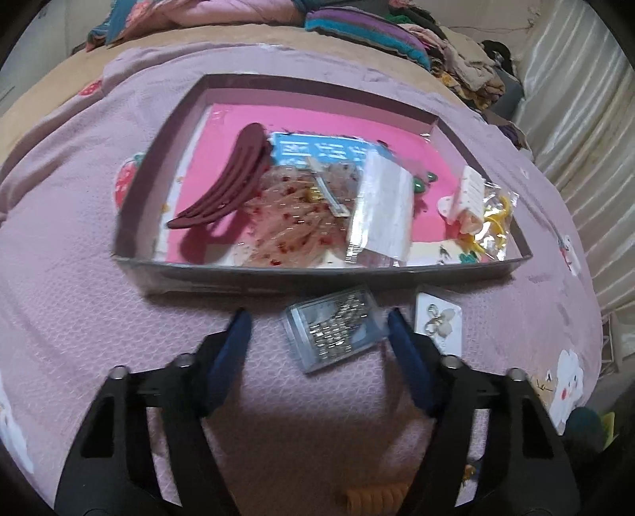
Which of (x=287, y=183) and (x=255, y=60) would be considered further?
(x=255, y=60)

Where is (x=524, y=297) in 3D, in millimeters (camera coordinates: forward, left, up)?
(178, -210, -45)

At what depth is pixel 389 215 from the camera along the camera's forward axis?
0.143 m

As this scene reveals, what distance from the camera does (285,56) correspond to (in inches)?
13.48

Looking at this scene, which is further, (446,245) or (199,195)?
(446,245)

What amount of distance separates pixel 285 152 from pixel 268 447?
20.3 centimetres

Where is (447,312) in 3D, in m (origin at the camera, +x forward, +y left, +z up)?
(0.130, -0.079, -0.036)

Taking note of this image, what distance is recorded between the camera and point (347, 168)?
159 millimetres

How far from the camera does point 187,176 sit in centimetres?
15.8

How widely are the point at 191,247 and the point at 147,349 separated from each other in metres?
0.063

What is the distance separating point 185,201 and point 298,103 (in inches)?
6.96

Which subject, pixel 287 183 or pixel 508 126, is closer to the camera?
pixel 287 183

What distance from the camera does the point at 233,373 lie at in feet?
0.280

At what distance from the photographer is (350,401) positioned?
0.107 meters

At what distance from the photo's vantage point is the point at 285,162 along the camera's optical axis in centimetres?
18.2

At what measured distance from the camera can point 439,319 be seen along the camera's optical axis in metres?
0.128

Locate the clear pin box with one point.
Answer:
(335, 327)

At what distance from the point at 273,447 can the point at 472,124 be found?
648 millimetres
